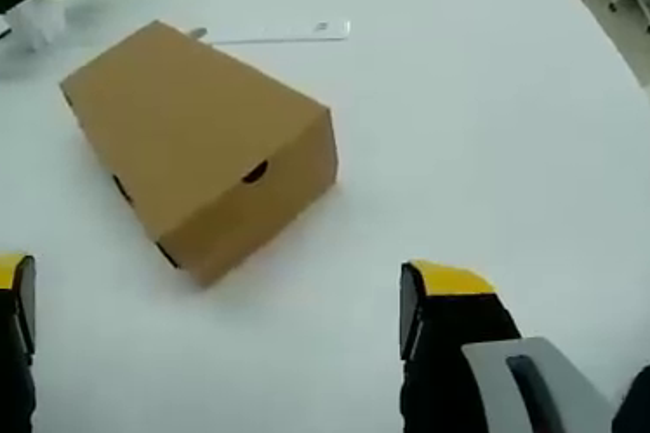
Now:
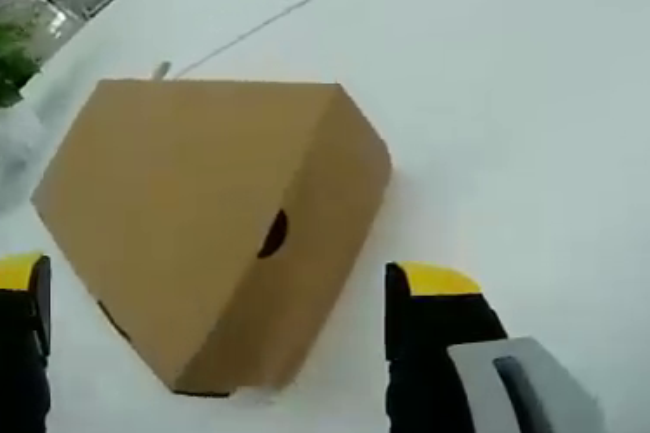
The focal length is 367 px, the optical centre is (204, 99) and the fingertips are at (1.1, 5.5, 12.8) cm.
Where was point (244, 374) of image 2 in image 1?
[195, 257]
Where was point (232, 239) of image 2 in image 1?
[224, 165]
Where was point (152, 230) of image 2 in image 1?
[172, 141]
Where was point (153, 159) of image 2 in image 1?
[187, 97]
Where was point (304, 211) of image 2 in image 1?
[274, 172]
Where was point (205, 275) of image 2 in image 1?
[203, 179]
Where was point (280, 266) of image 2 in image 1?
[248, 195]
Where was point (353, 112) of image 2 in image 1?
[329, 132]
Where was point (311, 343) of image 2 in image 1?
[240, 262]
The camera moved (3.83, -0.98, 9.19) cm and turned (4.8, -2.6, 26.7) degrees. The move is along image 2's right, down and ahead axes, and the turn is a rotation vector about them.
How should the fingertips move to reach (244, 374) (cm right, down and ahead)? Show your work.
In image 1: (195, 257)
Lens distortion: too large to triangulate
Depth by eye ~ 13.6 cm
Right of the camera ~ 1.8 cm
Down from the camera ~ 12.9 cm
From the fingertips = (right, down, depth) - fingertips = (1.8, 12.9, 13.6) - (1.1, 5.5, 12.8) = (0.7, 7.4, 0.8) cm
Would the fingertips close on that exact spot? no
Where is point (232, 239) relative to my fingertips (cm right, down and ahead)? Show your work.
In image 1: (224, 165)
Lens distortion: too large to triangulate
Depth by eye ~ 14.9 cm
Right of the camera ~ 1.2 cm
Down from the camera ~ 6.0 cm
From the fingertips = (right, down, depth) - fingertips = (1.2, 6.0, 14.9) - (1.1, 5.5, 12.8) = (0.1, 0.5, 2.1) cm
Would the fingertips close on that exact spot? no
